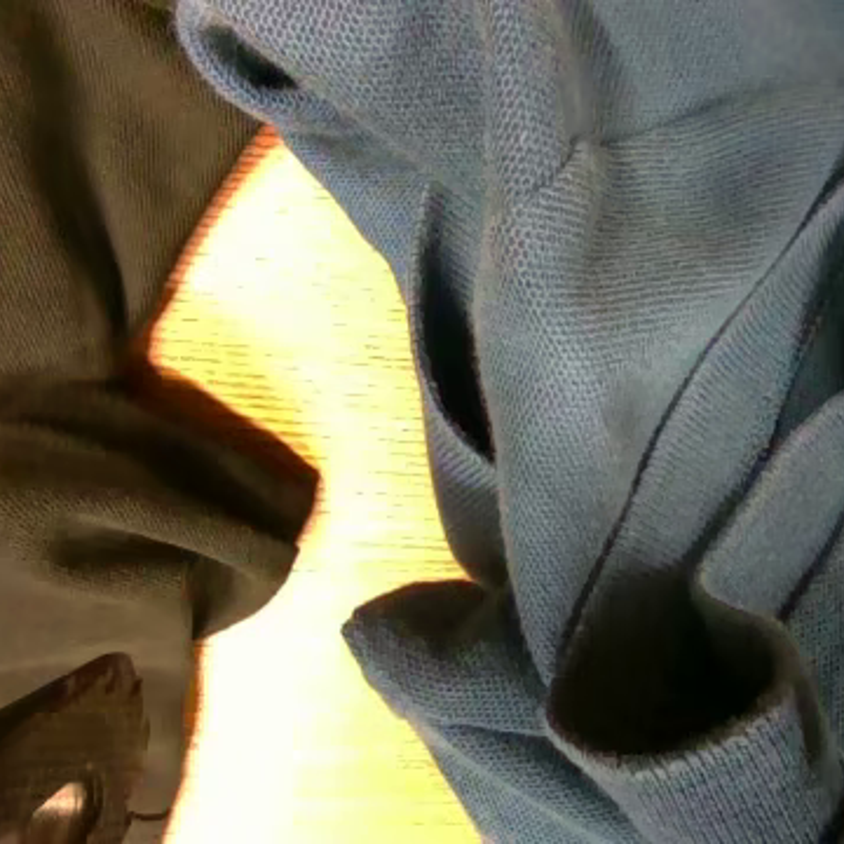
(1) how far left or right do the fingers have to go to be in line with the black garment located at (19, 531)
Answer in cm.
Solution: My estimate is 9.3 centimeters to the left.
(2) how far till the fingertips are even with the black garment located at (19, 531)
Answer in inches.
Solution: Looks like 1.9 inches.
